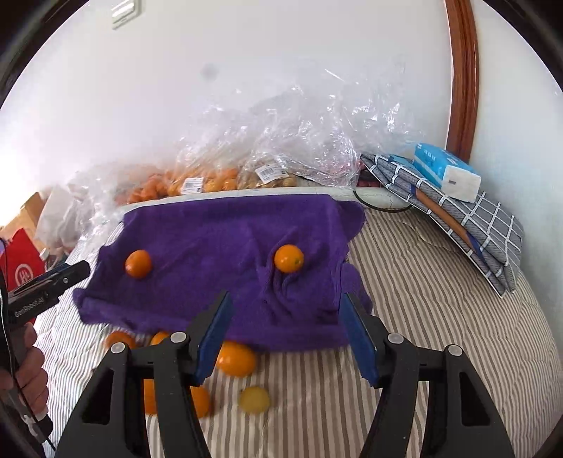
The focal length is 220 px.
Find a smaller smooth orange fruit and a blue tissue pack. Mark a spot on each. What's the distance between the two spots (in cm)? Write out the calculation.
Smaller smooth orange fruit: at (288, 258), depth: about 22.8 cm
Blue tissue pack: at (454, 177), depth: about 26.8 cm
Offset across the image: about 30.2 cm
Depth offset = 26.8 - 22.8 = 4.0 cm
Distance = sqrt(offset across the image^2 + depth offset^2) = sqrt(30.2^2 + 4.0^2) = 30.5 cm
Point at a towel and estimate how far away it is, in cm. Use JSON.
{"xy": [208, 247], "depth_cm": 28.3}
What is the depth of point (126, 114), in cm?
35.6
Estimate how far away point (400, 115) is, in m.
0.390
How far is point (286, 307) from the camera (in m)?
0.204
